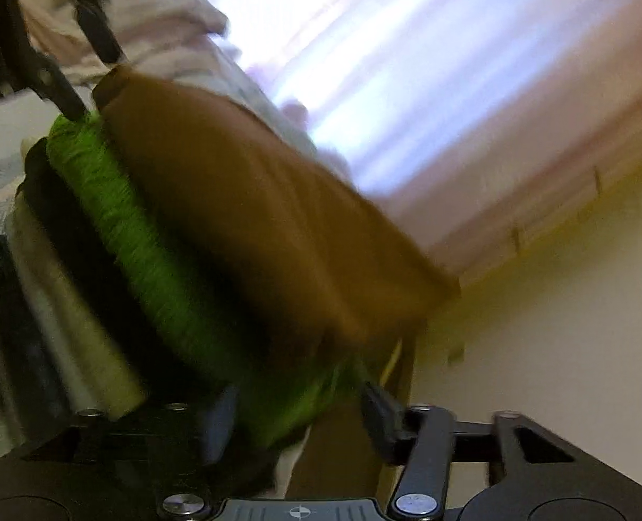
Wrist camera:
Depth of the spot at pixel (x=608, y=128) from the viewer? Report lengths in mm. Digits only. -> 1227
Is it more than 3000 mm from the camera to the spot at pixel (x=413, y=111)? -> no
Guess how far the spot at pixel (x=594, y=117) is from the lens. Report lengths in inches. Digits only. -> 48.2
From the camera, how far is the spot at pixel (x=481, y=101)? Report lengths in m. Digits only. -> 1.353
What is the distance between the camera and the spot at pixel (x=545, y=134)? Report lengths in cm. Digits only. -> 132.9
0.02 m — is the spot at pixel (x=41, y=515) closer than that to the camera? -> no
